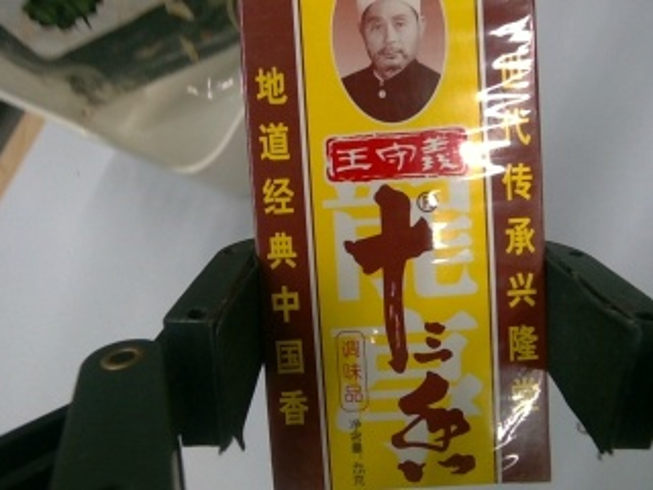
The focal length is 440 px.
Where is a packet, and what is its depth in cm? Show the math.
Location: (396, 178)
Edge pixels: (258, 248), (541, 234)
Apparent size = √((541 − 258)² + (248 − 234)²) = 283 px
Actual size ≈ 5.2 cm
Depth = focal length × actual size / apparent size = 440 × 5.2 / 283 = 8.1 cm
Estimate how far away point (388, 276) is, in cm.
8.1
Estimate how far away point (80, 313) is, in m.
0.268
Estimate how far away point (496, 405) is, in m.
0.083
